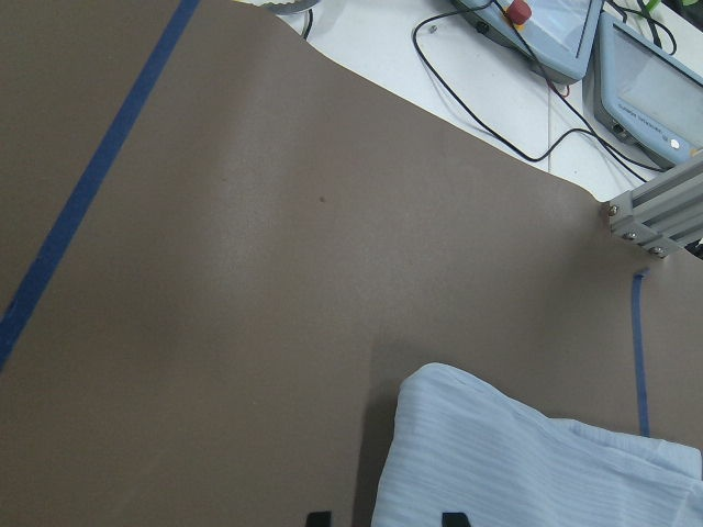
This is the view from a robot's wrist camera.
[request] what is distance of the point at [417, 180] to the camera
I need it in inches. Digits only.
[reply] 14.4
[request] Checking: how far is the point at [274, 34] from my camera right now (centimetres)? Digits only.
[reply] 35.6
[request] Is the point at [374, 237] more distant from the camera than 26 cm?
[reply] Yes
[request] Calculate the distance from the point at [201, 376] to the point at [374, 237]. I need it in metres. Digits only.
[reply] 0.138
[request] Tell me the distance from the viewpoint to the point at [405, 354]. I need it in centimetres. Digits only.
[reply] 30.9
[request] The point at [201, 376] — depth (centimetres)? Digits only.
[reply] 25.2
